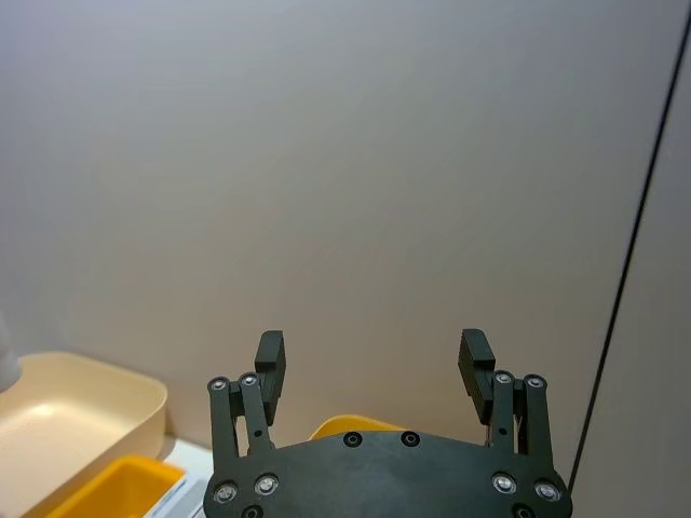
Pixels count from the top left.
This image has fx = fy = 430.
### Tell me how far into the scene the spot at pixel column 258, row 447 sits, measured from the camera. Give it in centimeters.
12.9 centimeters.

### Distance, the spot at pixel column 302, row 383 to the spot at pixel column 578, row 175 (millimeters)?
340 millimeters.

